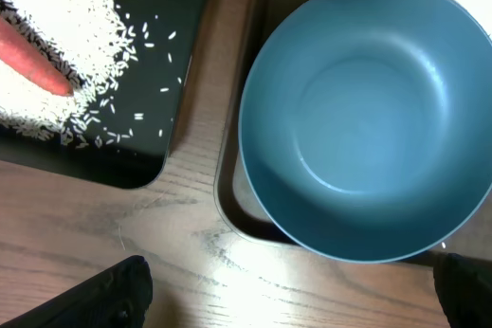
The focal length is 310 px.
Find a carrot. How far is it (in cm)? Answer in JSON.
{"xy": [8, 45], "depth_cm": 20.9}
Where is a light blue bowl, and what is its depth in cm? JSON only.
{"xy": [374, 127], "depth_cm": 27.0}
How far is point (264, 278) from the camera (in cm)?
28.9
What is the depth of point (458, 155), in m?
0.257
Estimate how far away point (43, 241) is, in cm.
25.9
